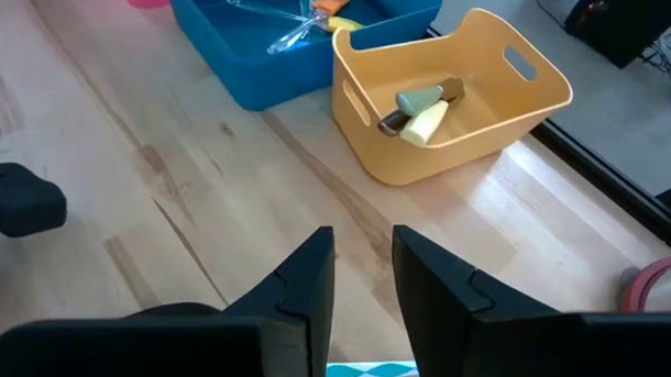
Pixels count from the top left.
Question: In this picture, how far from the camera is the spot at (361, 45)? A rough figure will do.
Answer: approximately 0.34 metres

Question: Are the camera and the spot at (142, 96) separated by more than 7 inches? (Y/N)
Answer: Y

